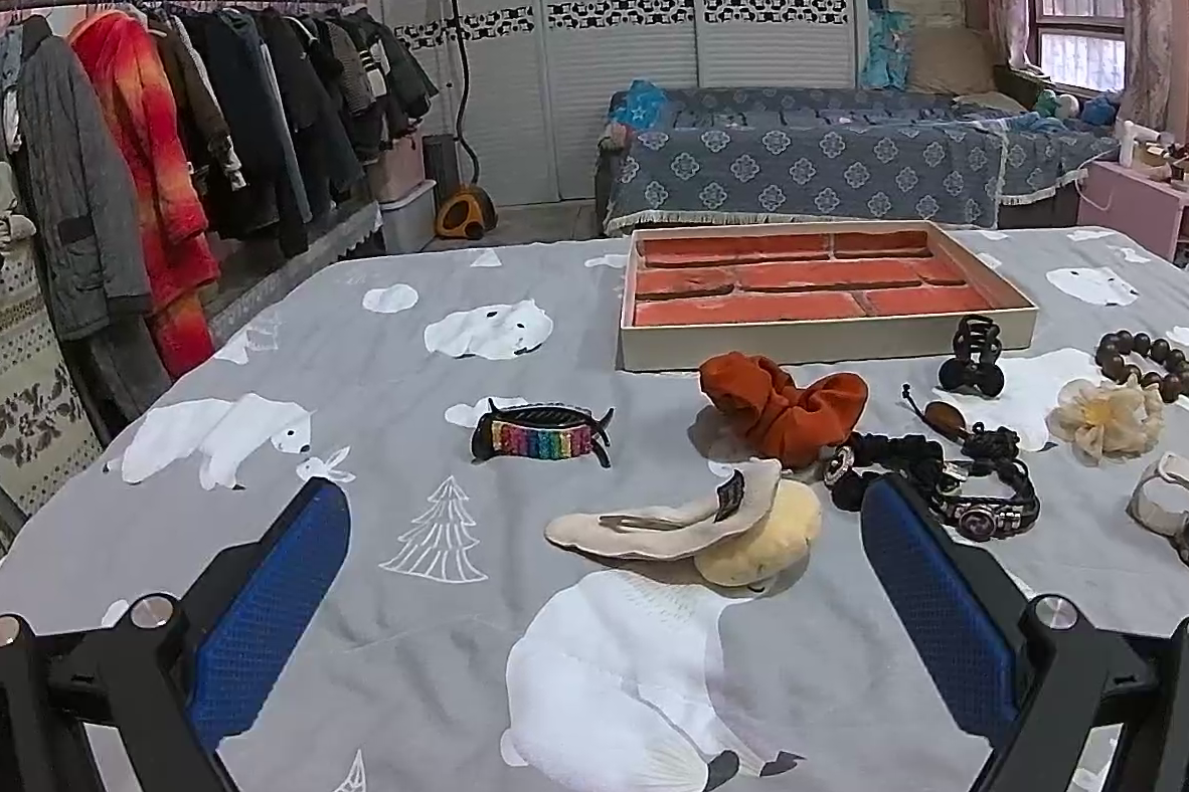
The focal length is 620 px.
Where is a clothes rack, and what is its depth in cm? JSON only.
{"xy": [200, 122], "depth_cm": 123.7}
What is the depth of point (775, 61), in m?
3.448
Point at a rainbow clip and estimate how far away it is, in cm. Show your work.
Position in the image: (542, 438)
Endpoints: (473, 431), (609, 437)
Size in the image = √((609 - 473)² + (437 - 431)²) = 136 px
True size ≈ 8.0 cm
Distance = focal length × true size / size in the image = 620 × 8.0 / 136 = 36.5 cm
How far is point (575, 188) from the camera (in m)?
3.814
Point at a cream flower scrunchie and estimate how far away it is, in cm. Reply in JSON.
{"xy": [1102, 420], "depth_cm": 28.4}
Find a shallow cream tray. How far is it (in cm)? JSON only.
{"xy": [824, 348], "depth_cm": 41.9}
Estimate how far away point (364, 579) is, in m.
0.264
